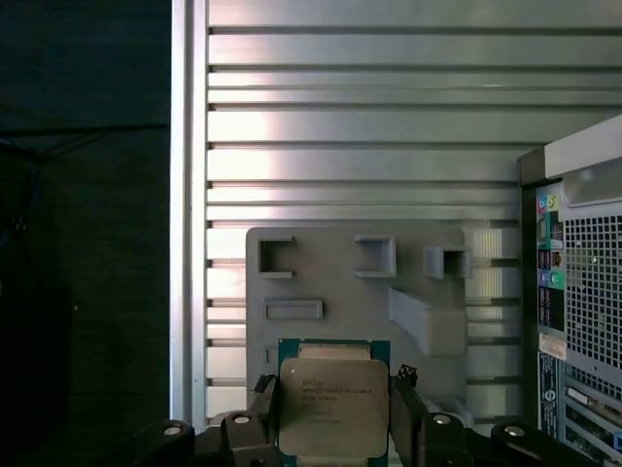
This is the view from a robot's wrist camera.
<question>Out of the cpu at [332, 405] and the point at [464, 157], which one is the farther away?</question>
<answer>point at [464, 157]</answer>
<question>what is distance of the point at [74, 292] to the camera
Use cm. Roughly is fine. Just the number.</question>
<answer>120</answer>
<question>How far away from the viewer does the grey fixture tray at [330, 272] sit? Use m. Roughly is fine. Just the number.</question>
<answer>0.38</answer>
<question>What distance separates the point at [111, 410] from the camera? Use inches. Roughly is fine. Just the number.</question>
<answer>47</answer>
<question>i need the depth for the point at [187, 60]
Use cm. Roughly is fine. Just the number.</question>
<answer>39</answer>
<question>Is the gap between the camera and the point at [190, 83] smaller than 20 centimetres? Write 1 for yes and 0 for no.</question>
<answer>0</answer>
